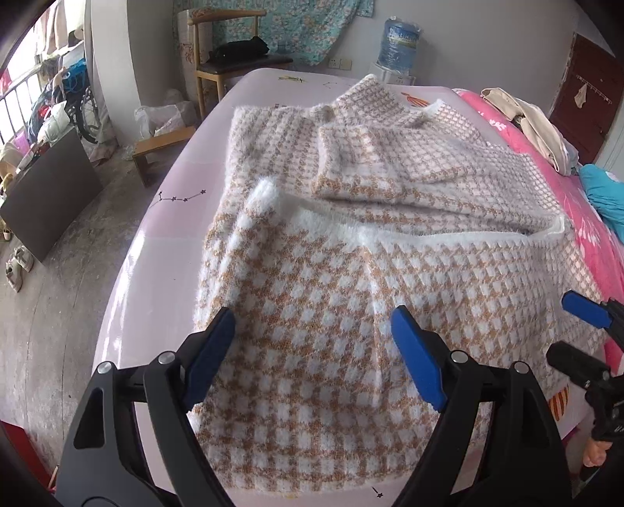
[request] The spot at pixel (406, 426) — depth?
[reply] 9.5 centimeters
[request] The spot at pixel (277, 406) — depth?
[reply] 9.7 centimeters
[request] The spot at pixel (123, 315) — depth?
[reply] 13.2 centimeters
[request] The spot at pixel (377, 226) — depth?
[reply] 16.7 centimeters
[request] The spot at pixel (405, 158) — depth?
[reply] 21.2 centimeters
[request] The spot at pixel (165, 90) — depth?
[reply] 101.7 centimeters
